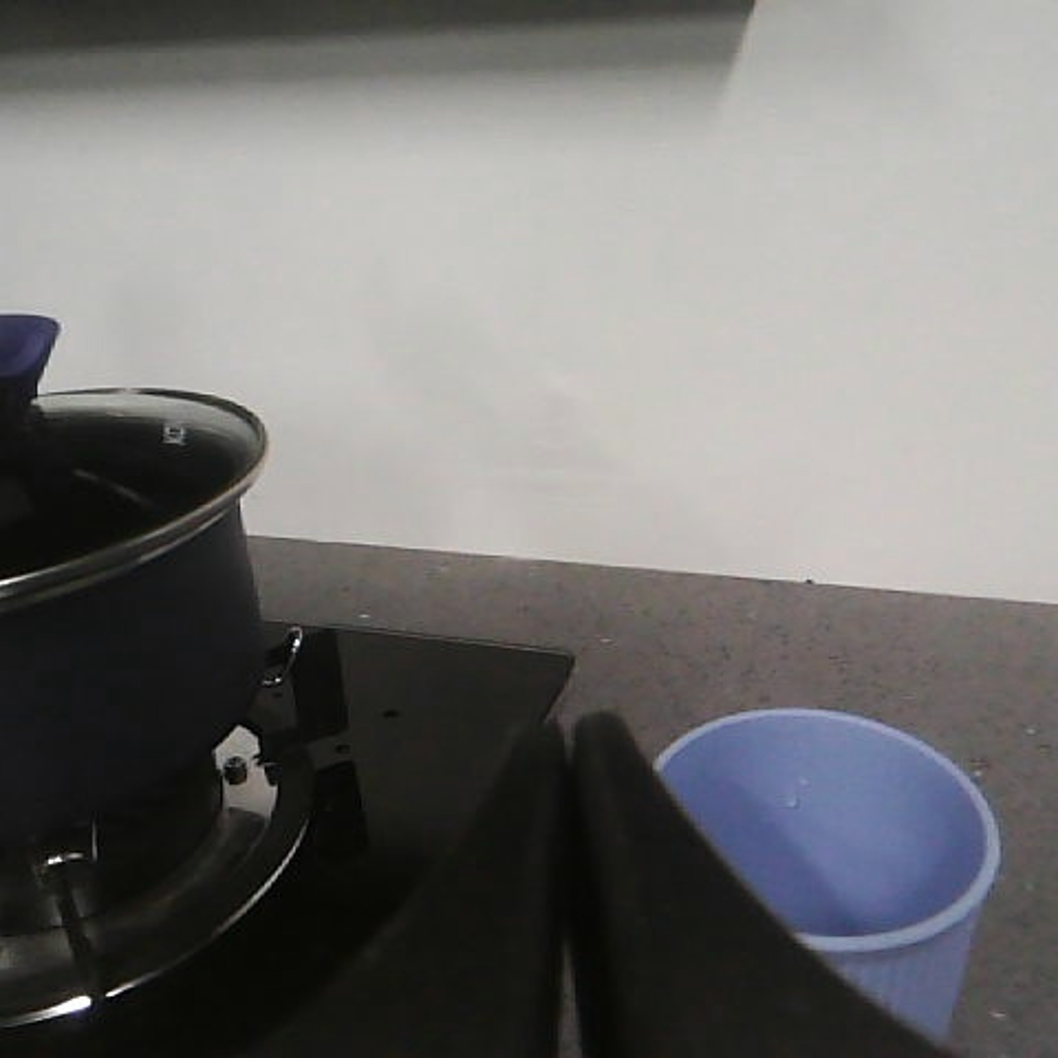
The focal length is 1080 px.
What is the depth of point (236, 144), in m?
0.57
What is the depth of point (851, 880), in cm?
29.6
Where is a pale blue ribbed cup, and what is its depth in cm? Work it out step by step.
Location: (865, 838)
Edge pixels: (725, 719), (972, 934)
Size in pixels = √((972 - 725)² + (934 - 719)²) = 327 px
True size ≈ 8.1 cm
Distance = focal length · true size / size in pixels = 1080 · 8.1 / 327 = 26.8 cm
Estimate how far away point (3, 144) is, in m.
0.62
